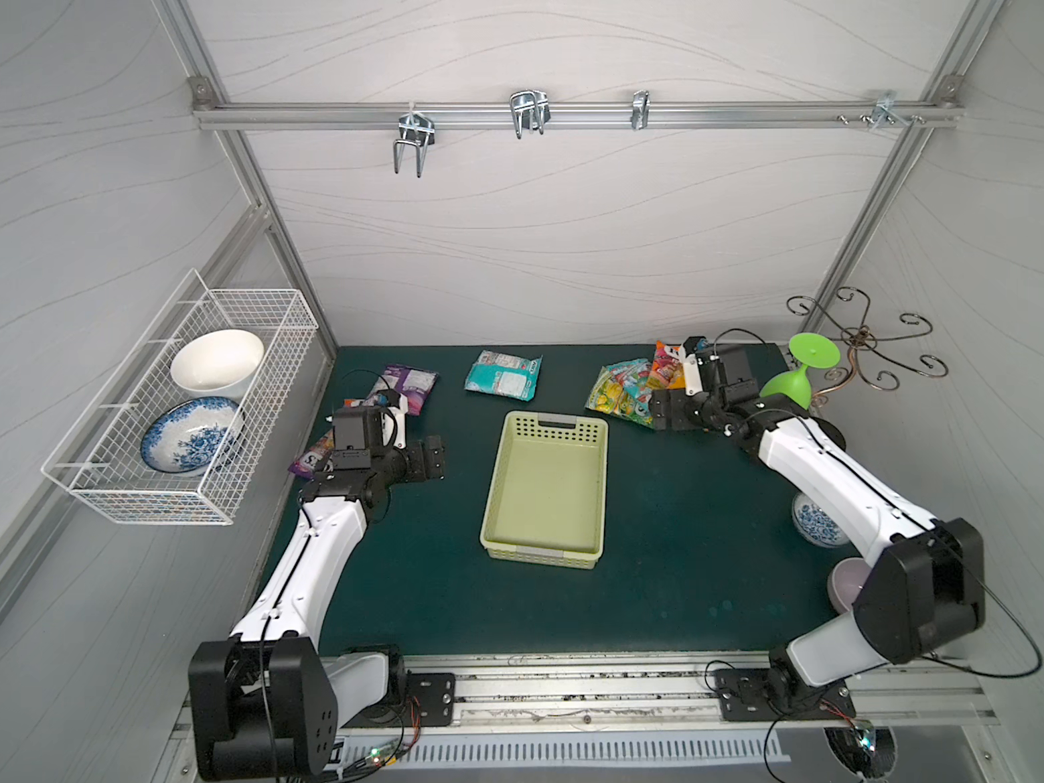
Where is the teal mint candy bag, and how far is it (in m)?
(515, 377), 1.156 m
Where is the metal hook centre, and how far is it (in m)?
(530, 108), 0.784 m
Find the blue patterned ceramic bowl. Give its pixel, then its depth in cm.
(191, 437), 66.6 cm
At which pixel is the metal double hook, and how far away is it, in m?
(415, 128), 0.805 m
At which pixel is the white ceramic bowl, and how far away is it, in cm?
(213, 361), 77.9 cm
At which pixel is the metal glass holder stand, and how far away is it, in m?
(863, 341), 0.817 m
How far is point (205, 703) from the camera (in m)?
0.393
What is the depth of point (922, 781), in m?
0.687
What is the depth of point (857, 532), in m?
0.491
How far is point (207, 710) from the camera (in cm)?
39.4
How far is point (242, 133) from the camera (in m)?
0.860
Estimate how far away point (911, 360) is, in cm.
77.6
